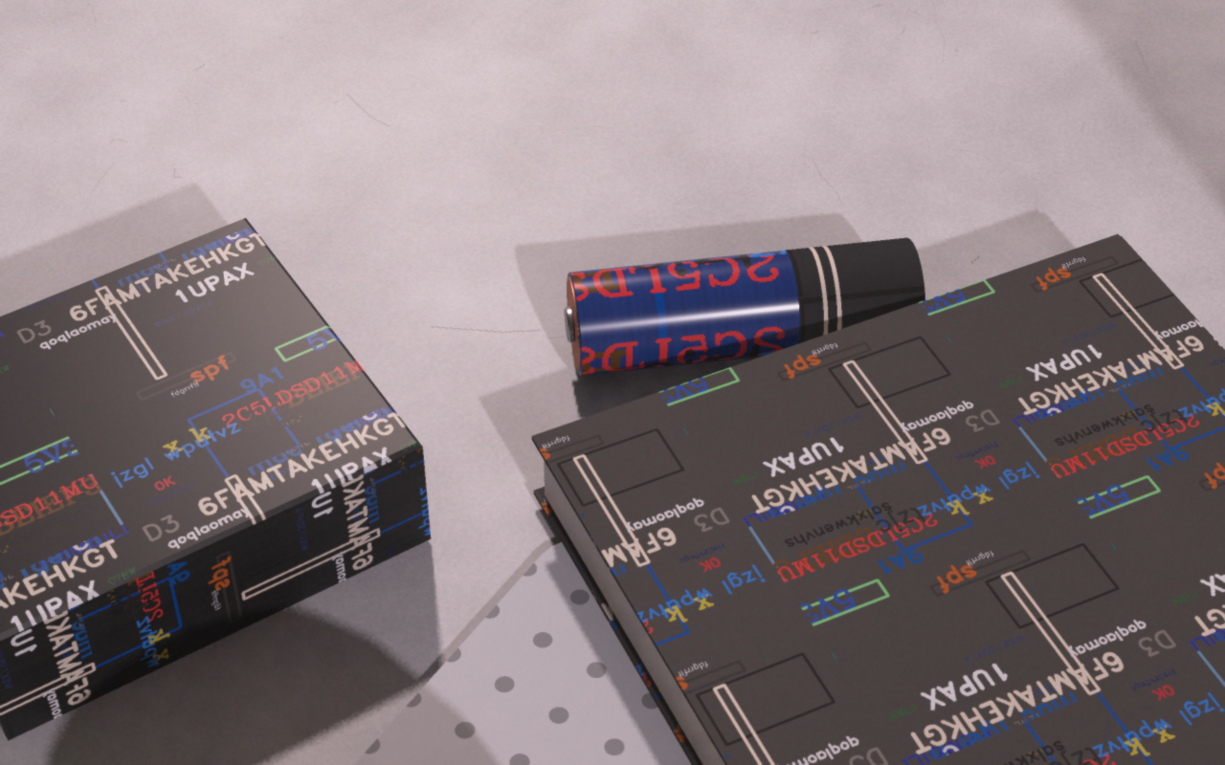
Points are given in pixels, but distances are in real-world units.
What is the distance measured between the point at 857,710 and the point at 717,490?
0.053 metres

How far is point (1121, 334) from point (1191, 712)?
0.291ft

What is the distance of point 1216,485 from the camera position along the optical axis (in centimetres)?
41.1

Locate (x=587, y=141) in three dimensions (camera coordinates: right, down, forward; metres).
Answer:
(-0.006, -0.054, 0.504)

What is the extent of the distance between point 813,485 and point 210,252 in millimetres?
127

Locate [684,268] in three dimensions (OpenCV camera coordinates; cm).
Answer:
(1.4, -2.3, 44.6)

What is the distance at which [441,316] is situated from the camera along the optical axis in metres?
0.466

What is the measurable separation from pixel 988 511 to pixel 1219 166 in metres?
0.135

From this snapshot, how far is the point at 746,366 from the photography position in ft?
1.412

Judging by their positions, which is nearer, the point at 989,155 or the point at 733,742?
the point at 733,742

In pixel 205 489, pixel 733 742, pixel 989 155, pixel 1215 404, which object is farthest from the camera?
pixel 989 155

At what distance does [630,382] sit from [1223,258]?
0.132m

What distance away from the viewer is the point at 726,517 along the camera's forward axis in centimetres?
40.5

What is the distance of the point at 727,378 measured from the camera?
1.406 feet

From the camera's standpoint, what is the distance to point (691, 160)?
1.640ft

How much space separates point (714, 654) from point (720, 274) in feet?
0.299

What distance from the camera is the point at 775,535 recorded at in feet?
1.319

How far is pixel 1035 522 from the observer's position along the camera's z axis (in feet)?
1.327

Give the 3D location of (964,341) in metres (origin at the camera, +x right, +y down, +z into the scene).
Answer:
(0.068, -0.008, 0.435)

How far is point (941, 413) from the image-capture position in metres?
0.422

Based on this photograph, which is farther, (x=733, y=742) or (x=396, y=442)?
(x=396, y=442)

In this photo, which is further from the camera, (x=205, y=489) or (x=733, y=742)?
(x=205, y=489)

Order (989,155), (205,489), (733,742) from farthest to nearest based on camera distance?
(989,155), (205,489), (733,742)
